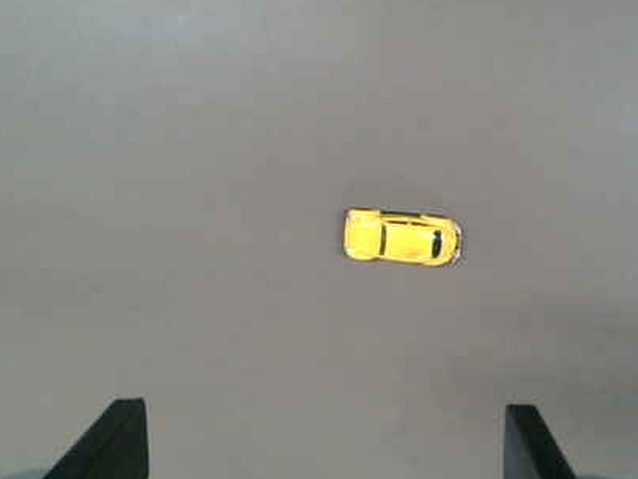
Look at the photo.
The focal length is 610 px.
Prompt: Estimate the real-world distance between pixel column 375, row 62 and the car at column 402, row 237. [inches]
Response: I get 6.6 inches.

Prompt: Pixel column 304, row 402 is how far from the camera? [inches]
Response: Approximately 25.1 inches.

Prompt: Pixel column 169, row 172 and pixel column 90, row 267: distance? [inches]
Response: roughly 5.1 inches

Prompt: What distance is the car at column 402, row 237 from the camera at? [inches]
Response: It's roughly 21.9 inches from the lens.

Prompt: How far from pixel column 537, row 306 is pixel column 304, row 402? [inches]
Response: It's about 10.0 inches.

Prompt: camera to pixel column 169, row 172 distance pls
[inches]
Response: Roughly 24.0 inches.

